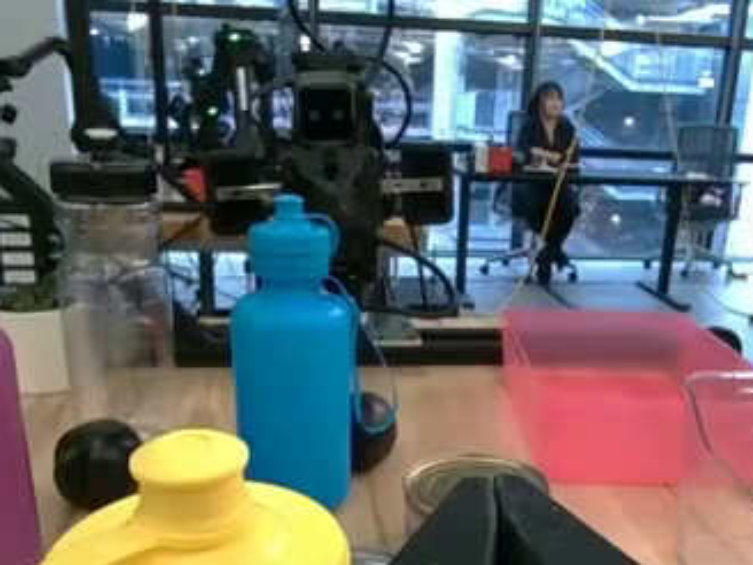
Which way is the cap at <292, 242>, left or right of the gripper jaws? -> Left, as far as I can tell.
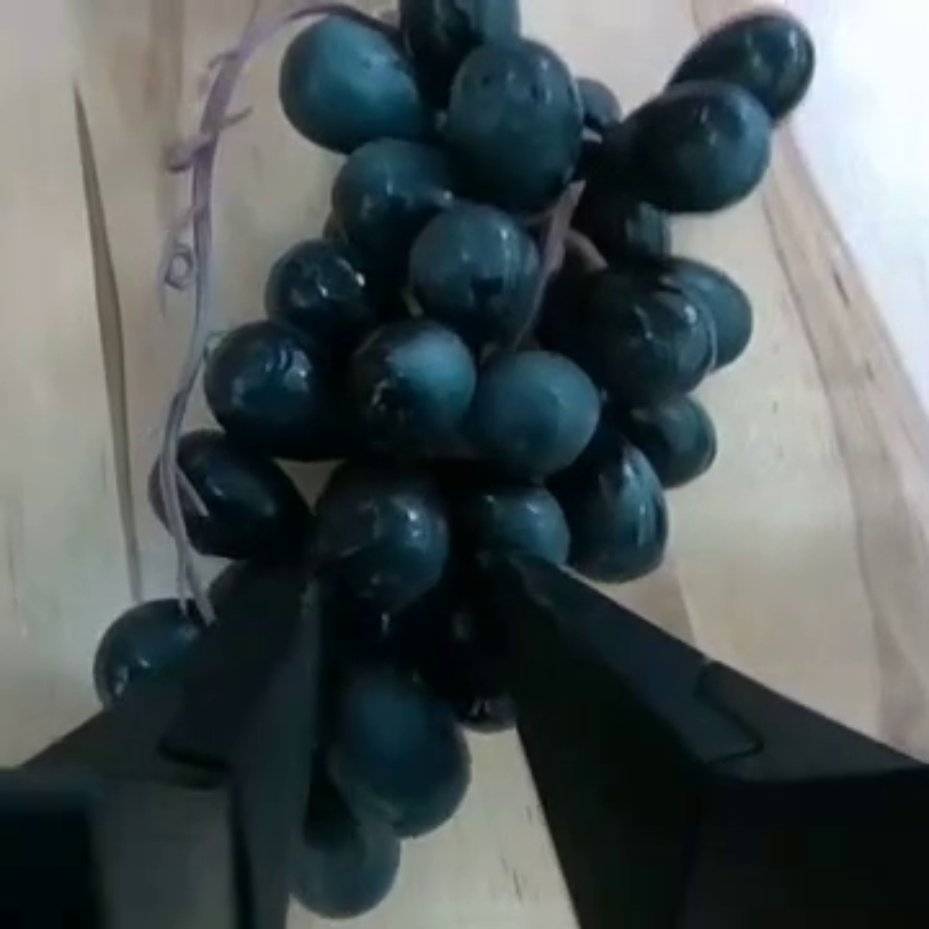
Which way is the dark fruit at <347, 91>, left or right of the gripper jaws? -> Left, as far as I can tell.
